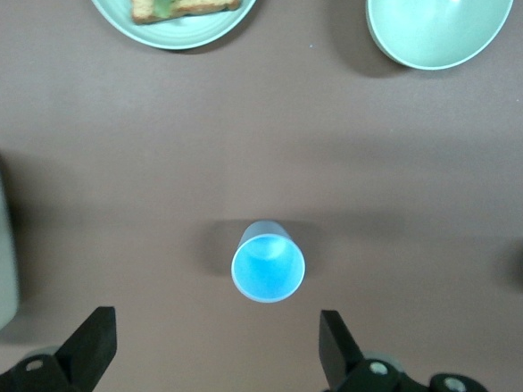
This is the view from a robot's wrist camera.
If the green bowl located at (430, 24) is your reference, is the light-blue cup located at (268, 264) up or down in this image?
down
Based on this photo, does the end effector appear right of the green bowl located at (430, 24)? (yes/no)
no
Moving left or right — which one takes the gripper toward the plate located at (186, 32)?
left
